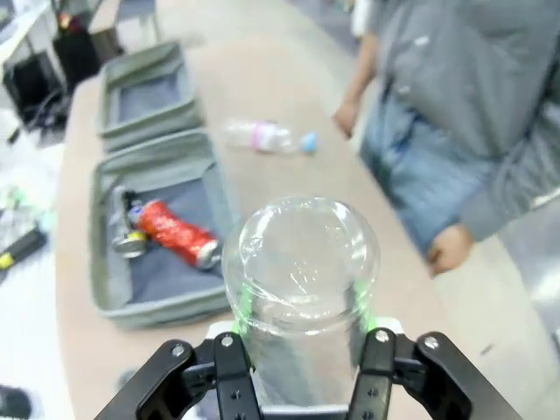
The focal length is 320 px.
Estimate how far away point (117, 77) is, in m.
0.697
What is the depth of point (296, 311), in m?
0.096
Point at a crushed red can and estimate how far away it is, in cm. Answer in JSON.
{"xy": [191, 242], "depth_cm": 43.2}
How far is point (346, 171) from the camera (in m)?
0.573
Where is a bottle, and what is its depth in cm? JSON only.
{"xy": [263, 136], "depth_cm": 56.2}
